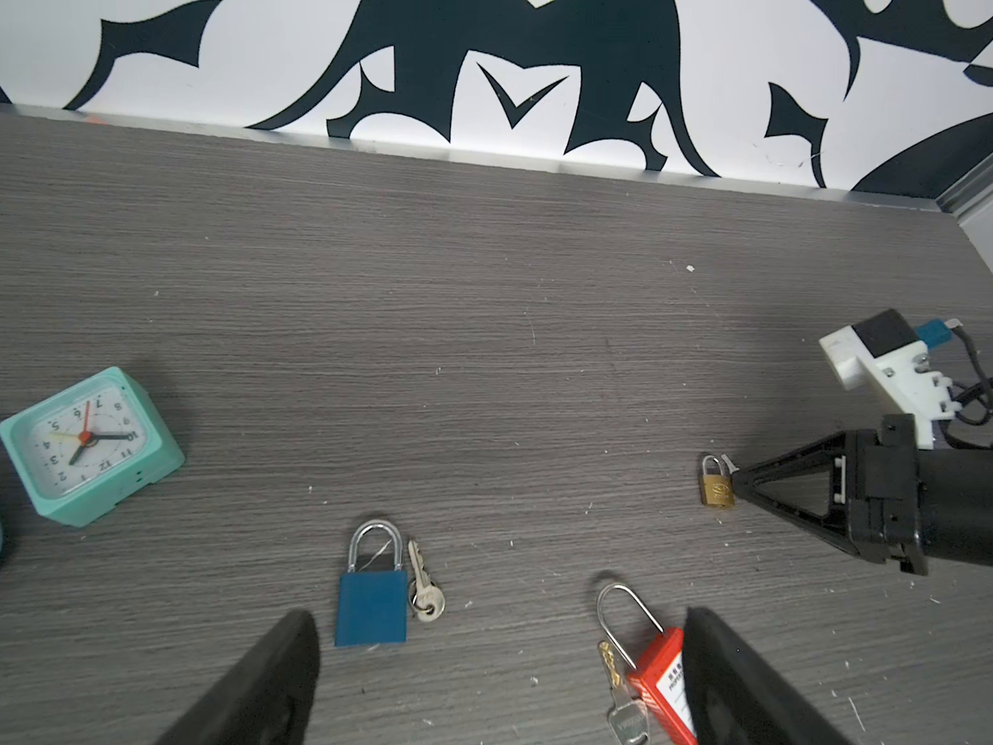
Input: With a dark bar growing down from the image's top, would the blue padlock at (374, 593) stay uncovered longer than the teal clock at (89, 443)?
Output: yes
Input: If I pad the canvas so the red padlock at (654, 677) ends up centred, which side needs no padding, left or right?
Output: left
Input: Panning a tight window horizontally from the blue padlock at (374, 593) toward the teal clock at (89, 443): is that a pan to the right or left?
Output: left
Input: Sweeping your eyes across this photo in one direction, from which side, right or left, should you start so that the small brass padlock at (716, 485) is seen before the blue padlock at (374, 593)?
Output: right
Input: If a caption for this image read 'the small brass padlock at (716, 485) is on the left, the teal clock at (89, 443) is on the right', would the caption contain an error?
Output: yes
